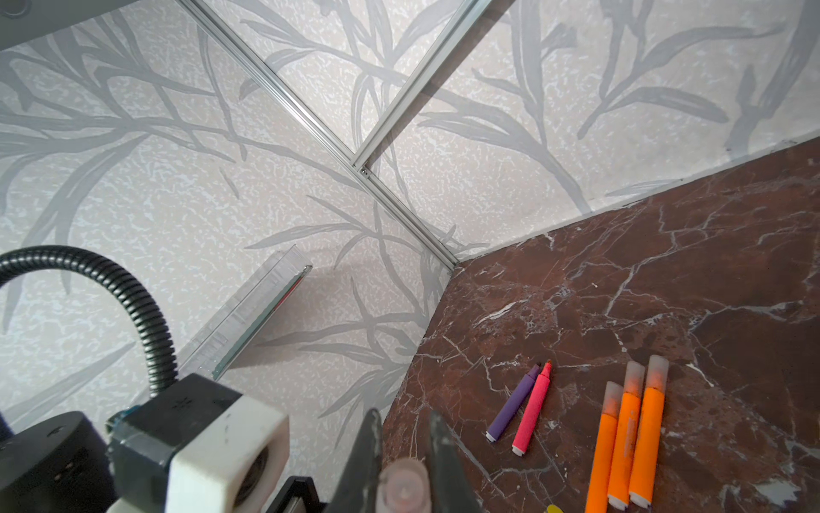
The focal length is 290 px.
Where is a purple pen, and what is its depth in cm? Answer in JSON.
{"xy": [505, 415], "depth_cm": 39.9}
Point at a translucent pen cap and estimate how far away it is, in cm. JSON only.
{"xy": [613, 394], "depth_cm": 31.3}
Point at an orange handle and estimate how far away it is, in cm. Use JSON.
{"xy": [599, 479], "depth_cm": 27.5}
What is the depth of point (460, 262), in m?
0.843
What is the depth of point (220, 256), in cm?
59.7
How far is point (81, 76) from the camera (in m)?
0.544
